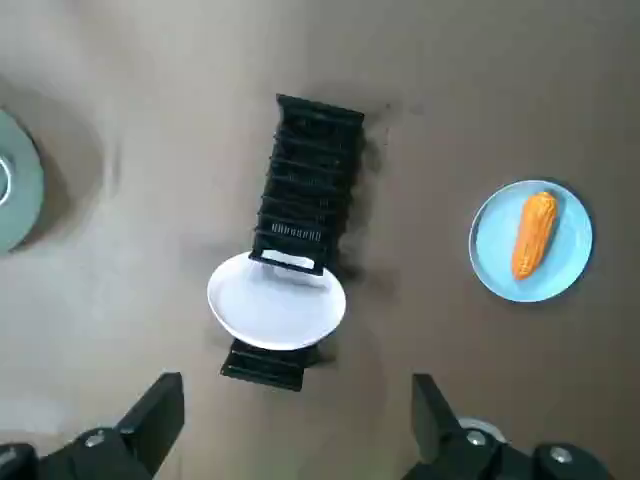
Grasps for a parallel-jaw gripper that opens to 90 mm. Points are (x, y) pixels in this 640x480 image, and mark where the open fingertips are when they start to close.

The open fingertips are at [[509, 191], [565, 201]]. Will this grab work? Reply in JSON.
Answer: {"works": false, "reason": "slips"}

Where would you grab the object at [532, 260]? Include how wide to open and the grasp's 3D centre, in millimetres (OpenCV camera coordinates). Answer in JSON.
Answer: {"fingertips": [[499, 230], [553, 241]], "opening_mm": 86, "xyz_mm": [311, -8, 584]}

